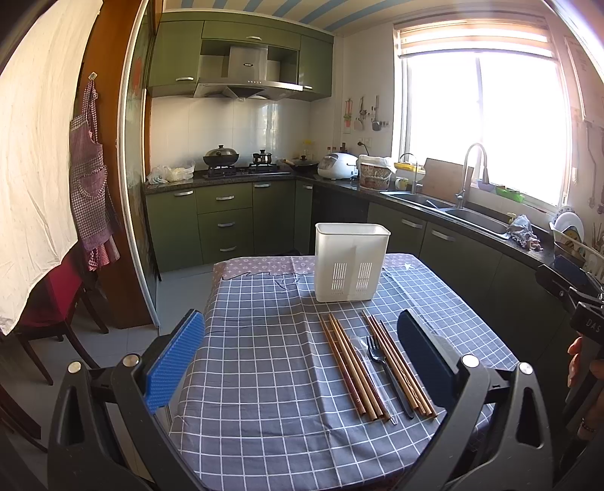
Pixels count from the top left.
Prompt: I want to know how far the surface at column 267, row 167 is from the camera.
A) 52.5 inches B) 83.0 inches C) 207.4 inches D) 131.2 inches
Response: B) 83.0 inches

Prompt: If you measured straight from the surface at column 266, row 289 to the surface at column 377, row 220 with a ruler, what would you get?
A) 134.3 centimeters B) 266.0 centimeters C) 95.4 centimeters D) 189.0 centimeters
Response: C) 95.4 centimeters

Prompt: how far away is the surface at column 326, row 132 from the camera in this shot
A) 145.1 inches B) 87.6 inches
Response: B) 87.6 inches

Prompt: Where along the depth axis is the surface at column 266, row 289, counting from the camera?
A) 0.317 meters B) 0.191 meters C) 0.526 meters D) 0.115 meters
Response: C) 0.526 meters

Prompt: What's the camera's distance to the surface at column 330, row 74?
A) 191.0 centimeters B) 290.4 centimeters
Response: A) 191.0 centimeters

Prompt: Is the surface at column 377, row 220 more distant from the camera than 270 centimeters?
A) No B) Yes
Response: A) No

